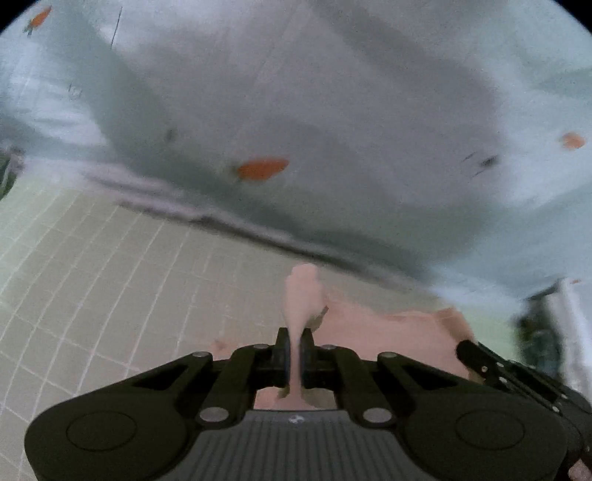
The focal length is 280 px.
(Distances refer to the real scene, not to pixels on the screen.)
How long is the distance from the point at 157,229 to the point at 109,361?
0.168 meters

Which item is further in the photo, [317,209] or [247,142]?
[317,209]

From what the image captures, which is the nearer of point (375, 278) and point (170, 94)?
point (170, 94)

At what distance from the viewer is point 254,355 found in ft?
0.317

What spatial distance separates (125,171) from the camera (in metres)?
0.330

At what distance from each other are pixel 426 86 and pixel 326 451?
344mm

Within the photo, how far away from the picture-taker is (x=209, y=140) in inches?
11.73

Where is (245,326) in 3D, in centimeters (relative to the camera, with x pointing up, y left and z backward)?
(-5.3, 4.9, -24.9)

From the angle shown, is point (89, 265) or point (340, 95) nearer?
point (89, 265)

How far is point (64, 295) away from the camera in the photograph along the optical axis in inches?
7.34

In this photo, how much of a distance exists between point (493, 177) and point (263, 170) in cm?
32.1

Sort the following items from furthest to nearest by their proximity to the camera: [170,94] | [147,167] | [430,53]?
[147,167] → [170,94] → [430,53]

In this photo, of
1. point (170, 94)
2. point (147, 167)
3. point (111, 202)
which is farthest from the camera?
point (147, 167)

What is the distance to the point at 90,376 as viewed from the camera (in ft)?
0.511

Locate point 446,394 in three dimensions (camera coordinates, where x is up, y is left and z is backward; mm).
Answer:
(-35, -41, -63)

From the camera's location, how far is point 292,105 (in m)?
0.260

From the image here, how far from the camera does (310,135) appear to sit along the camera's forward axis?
0.934 ft

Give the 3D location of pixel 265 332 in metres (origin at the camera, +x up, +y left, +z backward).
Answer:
(-0.059, 0.030, -0.253)

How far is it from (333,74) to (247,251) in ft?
0.738

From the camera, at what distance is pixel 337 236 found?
400 mm

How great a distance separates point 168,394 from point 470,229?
0.462m

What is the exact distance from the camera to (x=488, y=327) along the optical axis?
40.8cm

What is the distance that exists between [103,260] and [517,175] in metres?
0.544
